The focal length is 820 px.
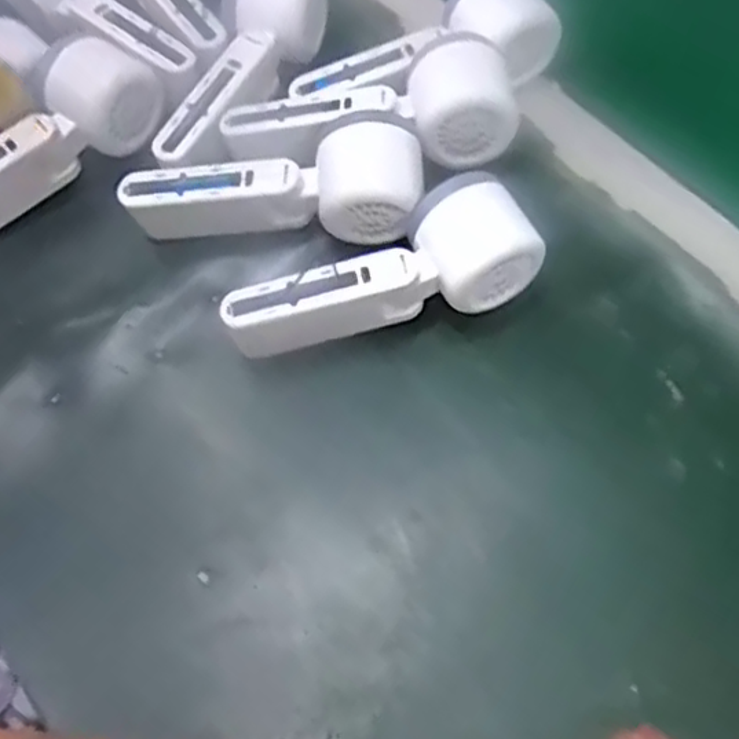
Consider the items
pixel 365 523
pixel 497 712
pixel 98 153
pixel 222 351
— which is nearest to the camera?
pixel 497 712

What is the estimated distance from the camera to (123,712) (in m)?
0.38

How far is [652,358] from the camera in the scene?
1.411ft

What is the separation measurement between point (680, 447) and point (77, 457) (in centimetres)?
30.3

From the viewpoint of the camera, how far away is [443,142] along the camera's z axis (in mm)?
463

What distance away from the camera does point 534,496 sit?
1.306ft

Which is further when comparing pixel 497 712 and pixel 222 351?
pixel 222 351

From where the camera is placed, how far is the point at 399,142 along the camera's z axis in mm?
432

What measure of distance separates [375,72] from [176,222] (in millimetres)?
144

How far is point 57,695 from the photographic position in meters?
0.38

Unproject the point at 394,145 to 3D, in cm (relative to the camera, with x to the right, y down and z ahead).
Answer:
(1.3, -11.7, 42.9)

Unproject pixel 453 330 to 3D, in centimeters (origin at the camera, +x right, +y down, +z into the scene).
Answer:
(4.6, -2.1, 44.9)

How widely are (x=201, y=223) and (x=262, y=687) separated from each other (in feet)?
0.81

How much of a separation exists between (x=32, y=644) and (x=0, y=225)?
23.7 cm

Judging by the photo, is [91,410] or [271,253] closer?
[91,410]

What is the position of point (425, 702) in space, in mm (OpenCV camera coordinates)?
(25, 146, 356)

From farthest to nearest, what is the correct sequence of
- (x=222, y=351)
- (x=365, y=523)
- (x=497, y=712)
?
1. (x=222, y=351)
2. (x=365, y=523)
3. (x=497, y=712)

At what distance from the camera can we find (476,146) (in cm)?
47.0

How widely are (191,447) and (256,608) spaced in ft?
0.30

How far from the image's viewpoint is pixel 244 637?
38.4cm

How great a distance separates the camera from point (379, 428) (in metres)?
0.42
